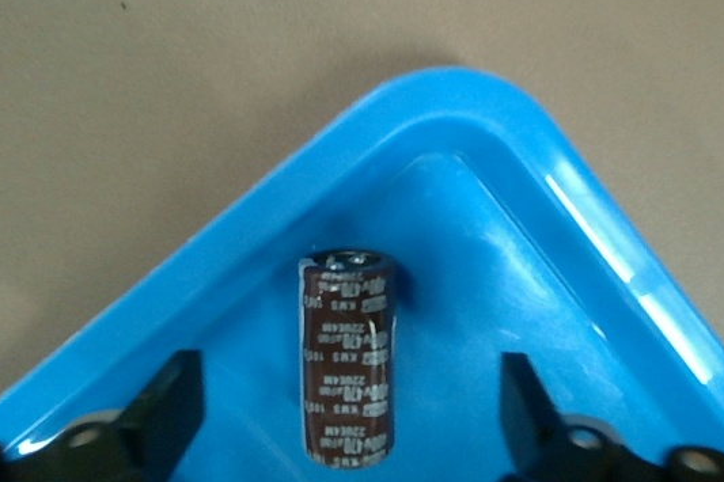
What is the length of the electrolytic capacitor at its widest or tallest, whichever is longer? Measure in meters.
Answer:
End to end, the electrolytic capacitor spans about 0.066 m.
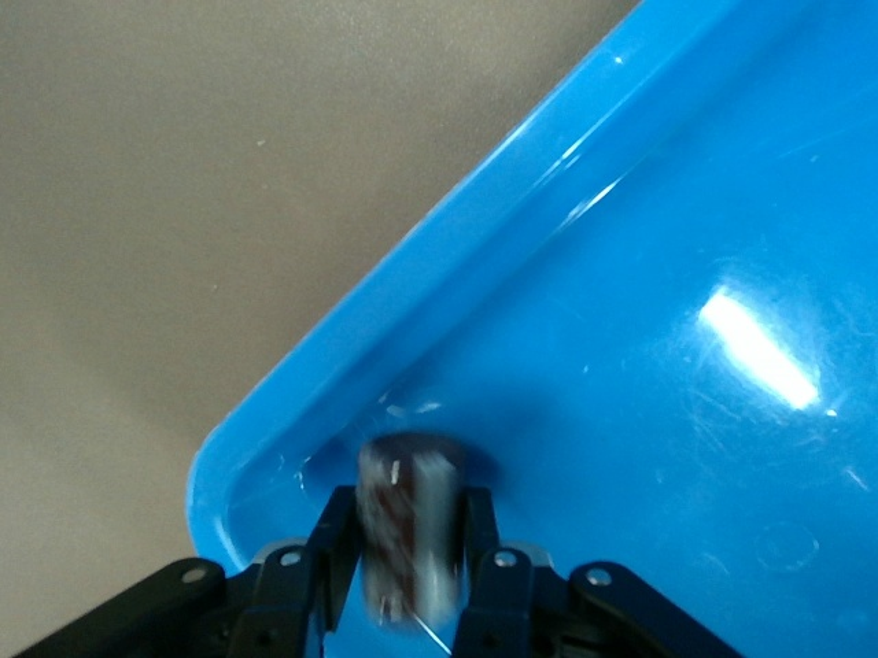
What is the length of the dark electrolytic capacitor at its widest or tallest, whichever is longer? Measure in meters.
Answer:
End to end, the dark electrolytic capacitor spans about 0.049 m.
